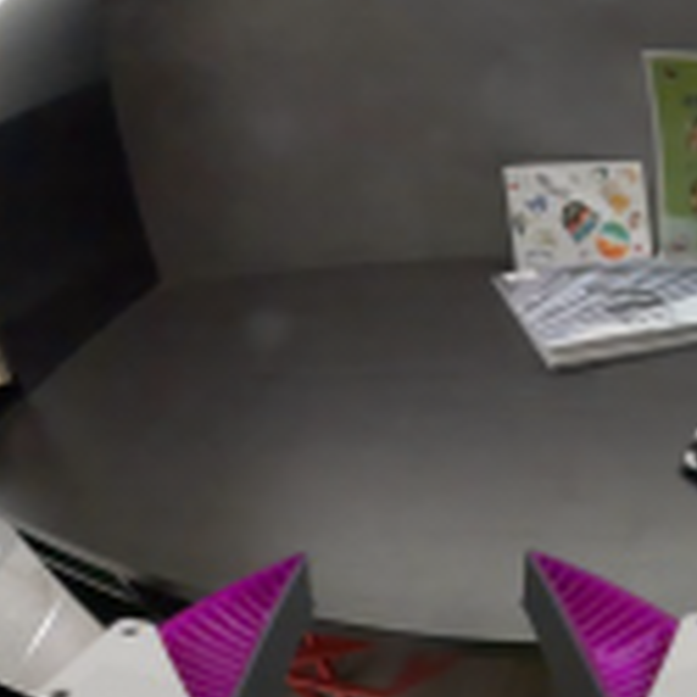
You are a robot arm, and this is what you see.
Does the dark grey tabletop seen at column 342, row 393 lie beyond 100 centimeters of the camera? Write 1 for yes and 0 for no.
Answer:
0
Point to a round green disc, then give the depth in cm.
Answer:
There isn't a round green disc in this view.
